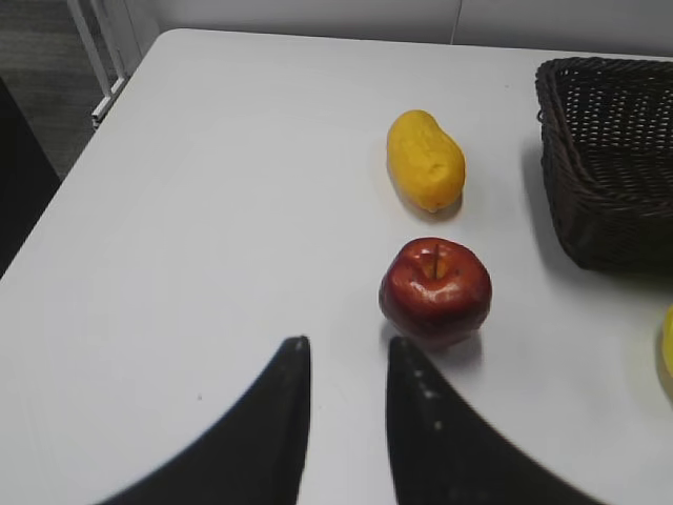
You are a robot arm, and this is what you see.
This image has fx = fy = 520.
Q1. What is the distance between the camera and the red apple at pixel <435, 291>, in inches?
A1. 12.6 in

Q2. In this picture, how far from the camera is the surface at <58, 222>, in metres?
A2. 0.440 m

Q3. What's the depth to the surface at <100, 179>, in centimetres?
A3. 47.2 cm

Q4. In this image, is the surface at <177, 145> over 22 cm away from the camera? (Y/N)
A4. Y

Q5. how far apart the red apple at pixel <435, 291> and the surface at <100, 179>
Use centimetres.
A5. 32.7 cm

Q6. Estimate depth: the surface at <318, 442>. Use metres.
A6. 0.324 m

